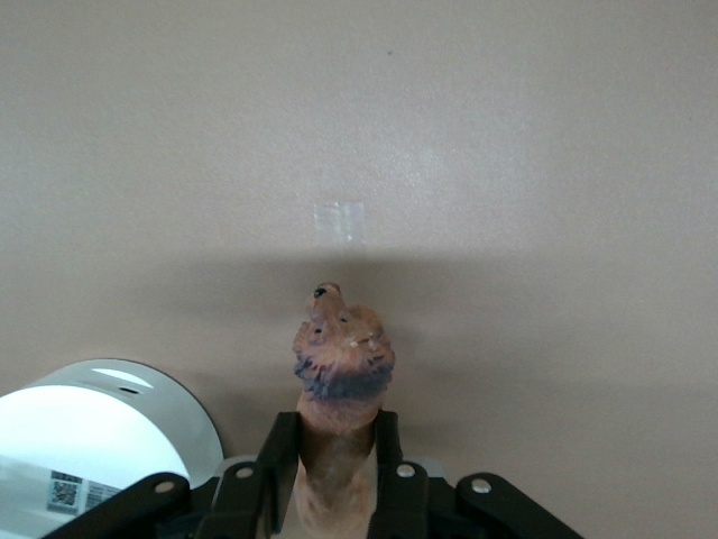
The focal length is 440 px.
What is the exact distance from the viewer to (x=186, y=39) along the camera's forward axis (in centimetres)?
20.1

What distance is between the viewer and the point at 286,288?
0.214 metres

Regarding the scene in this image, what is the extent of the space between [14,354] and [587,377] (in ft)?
0.954

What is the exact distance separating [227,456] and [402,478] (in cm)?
14.4

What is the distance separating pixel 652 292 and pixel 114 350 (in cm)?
27.0

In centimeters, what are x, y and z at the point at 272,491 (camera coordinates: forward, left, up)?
(12.4, 2.6, -6.2)

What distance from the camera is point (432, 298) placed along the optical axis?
21.4 cm

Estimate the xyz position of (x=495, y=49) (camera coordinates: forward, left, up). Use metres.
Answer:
(0.200, -0.061, 0.104)

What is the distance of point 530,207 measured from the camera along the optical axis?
0.208 metres

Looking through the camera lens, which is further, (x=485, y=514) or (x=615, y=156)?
(x=615, y=156)

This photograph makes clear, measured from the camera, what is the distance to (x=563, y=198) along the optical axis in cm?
20.7

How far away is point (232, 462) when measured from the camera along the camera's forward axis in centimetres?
16.3

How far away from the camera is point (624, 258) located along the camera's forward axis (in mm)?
210

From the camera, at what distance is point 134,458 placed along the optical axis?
0.189m

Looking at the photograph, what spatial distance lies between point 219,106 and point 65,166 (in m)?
0.081

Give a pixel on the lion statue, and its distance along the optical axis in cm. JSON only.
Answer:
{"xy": [339, 359], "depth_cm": 13.1}

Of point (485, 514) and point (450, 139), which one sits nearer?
point (485, 514)
